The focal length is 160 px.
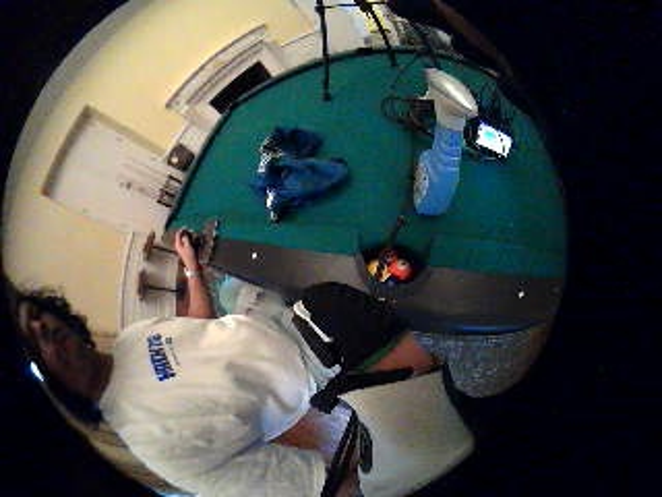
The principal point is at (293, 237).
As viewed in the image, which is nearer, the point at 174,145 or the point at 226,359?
the point at 226,359

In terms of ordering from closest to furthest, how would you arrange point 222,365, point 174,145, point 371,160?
point 222,365 < point 371,160 < point 174,145

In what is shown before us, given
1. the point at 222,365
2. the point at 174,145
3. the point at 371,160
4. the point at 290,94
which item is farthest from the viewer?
the point at 174,145

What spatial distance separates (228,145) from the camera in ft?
2.691

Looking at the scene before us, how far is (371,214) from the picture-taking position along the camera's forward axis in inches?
12.38

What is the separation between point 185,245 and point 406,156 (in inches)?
28.16

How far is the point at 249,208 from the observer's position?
1.760 feet

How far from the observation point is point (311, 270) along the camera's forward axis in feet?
1.018

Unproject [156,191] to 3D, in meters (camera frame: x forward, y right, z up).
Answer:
(1.960, -2.164, 0.728)

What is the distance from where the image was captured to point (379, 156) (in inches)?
13.27

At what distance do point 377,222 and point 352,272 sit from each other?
0.389ft

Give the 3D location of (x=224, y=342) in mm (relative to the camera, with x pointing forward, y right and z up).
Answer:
(309, -160, -243)

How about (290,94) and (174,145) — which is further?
(174,145)

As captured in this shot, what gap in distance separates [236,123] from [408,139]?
3.422 ft

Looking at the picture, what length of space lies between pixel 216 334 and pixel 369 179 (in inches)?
20.38

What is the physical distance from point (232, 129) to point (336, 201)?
0.969 meters

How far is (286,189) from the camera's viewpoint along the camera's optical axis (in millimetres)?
392

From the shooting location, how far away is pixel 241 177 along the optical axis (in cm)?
62.7

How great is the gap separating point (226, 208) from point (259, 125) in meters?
0.476

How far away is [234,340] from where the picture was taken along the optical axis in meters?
0.324

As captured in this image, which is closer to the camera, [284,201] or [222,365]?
[222,365]

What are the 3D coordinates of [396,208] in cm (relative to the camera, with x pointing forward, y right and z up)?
(29.0, 20.8, 6.0)

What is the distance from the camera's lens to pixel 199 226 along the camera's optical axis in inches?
22.61
